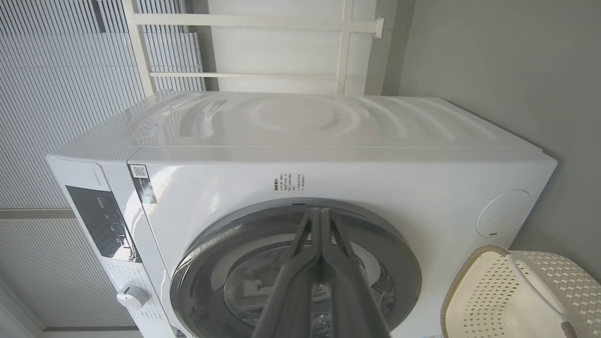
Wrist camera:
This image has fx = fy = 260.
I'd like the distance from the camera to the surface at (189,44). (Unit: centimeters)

Roughly 128.9 cm.

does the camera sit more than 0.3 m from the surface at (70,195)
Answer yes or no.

yes

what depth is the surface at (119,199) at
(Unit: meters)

I'd say 0.410 m.

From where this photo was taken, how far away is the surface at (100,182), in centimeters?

Depth: 39.7 cm.

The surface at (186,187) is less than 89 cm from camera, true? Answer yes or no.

yes

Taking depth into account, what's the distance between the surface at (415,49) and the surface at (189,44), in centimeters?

roughly 99.6 cm

